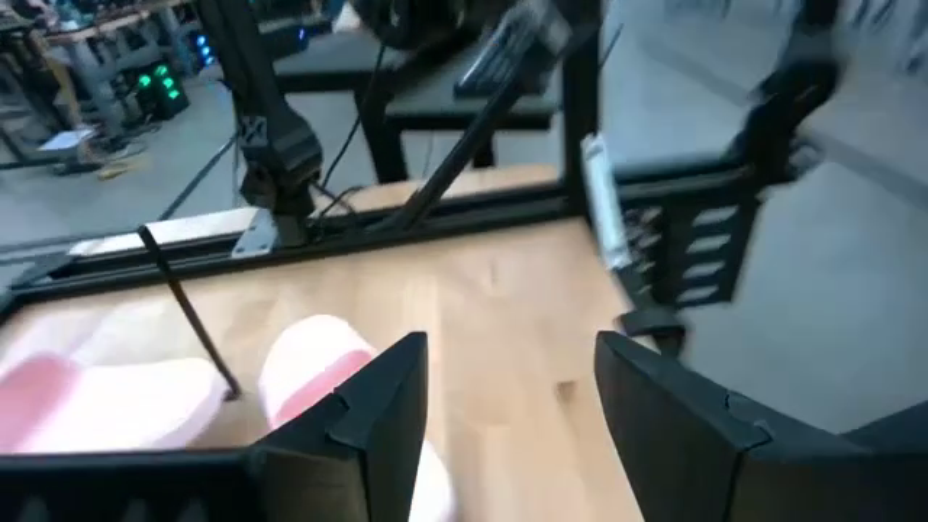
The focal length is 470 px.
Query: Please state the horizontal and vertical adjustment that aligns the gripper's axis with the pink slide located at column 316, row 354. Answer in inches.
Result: 5.4 left and 5.8 down
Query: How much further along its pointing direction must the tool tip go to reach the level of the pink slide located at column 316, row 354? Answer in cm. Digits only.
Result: 24.4
